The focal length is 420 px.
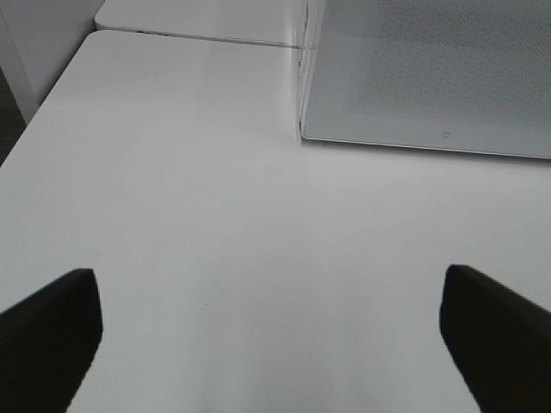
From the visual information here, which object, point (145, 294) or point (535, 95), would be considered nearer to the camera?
point (145, 294)

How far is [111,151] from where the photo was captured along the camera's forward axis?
0.502 meters

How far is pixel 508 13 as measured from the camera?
383 mm

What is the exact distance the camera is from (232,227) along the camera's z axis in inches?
17.27

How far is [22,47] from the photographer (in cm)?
51.5

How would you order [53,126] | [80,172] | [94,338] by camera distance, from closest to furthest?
[94,338] → [80,172] → [53,126]

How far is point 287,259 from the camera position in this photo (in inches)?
16.40

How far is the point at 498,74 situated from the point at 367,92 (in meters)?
0.128

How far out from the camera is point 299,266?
412mm

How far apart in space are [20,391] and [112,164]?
43.1 cm

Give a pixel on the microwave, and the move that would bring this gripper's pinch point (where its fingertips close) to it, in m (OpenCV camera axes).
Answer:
(430,77), offset (0.160, -0.144, 0.314)

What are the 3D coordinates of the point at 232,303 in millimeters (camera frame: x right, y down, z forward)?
(-38, 104, 384)

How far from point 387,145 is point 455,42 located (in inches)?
6.02

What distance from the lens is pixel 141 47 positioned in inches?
25.55

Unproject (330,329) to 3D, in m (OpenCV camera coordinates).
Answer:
(0.049, 0.124, 0.373)

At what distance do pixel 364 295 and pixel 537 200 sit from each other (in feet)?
0.803

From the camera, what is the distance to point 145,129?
1.737ft

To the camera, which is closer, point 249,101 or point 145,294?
point 145,294
